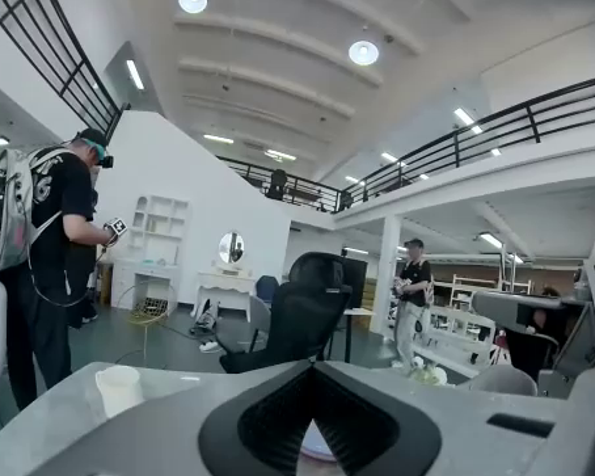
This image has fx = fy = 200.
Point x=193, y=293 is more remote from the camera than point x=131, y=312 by three feet.
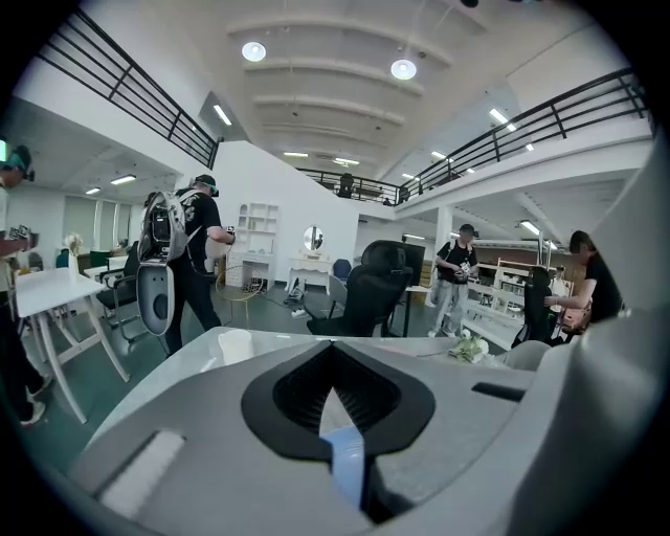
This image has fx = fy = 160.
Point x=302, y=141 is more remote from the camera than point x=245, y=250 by seven feet.
